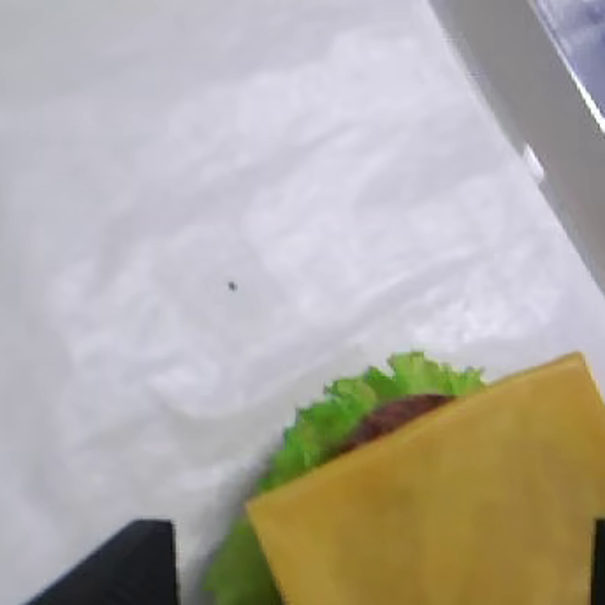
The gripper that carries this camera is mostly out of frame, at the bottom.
Q: Camera-to-cheese at (430, 554) range? Write numbers in words.
A: Nineteen centimetres
Q: How much lateral travel brings the tool tip in line with the cheese at (430, 554)? Write numbers in words.
A: One centimetre to the right
